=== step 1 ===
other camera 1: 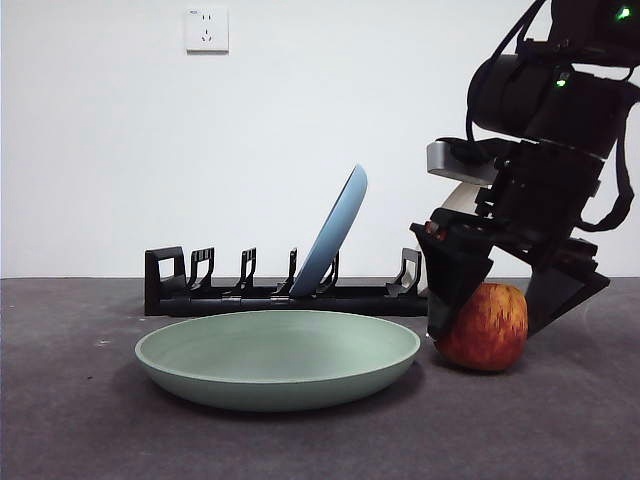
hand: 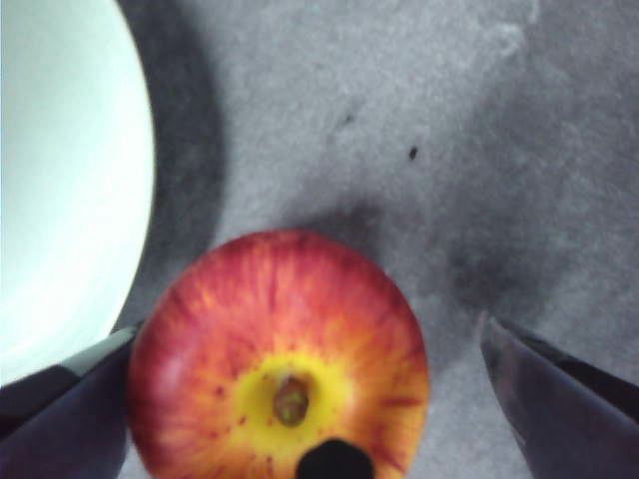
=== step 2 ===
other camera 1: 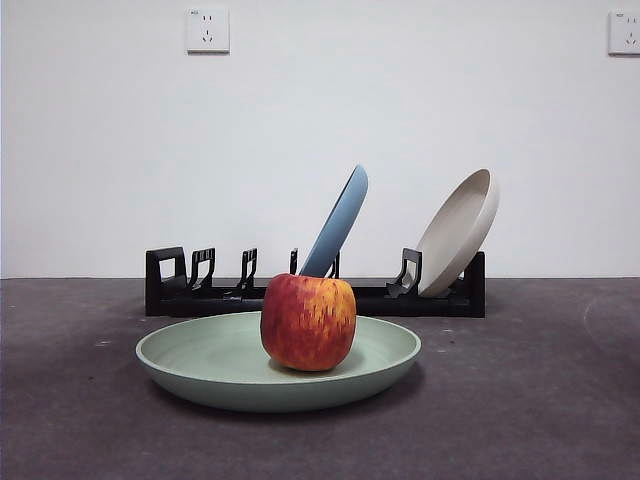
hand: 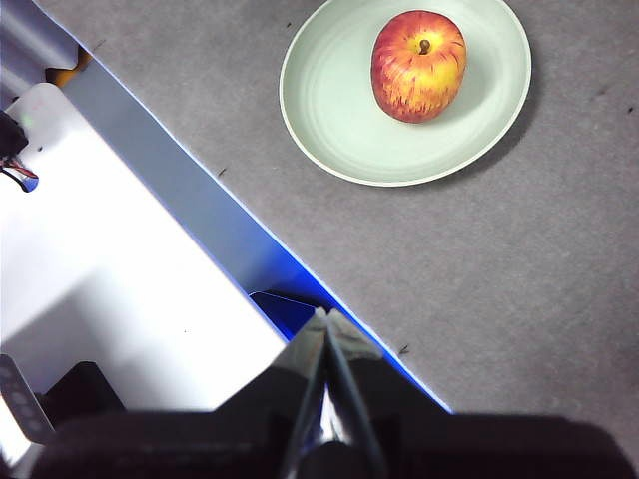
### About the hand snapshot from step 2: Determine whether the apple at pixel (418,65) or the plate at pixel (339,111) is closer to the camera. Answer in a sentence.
From the camera's viewpoint, the closer of the apple at pixel (418,65) and the plate at pixel (339,111) is the apple.

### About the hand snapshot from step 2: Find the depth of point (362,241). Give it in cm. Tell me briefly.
The camera's distance to point (362,241) comes out to 36 centimeters.

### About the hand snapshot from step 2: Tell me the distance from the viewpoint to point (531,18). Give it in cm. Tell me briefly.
The depth at point (531,18) is 38 centimeters.

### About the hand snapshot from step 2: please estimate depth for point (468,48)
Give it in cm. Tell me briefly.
The picture puts point (468,48) at a depth of 38 centimeters.

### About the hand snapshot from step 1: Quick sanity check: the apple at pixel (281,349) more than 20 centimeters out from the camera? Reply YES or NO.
NO

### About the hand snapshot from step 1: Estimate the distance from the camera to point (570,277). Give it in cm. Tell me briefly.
The distance between the lens and point (570,277) is 14 centimeters.

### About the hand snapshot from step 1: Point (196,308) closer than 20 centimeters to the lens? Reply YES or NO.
YES

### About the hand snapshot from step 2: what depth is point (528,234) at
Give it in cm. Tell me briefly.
Looking through the camera, point (528,234) is about 33 centimeters away.

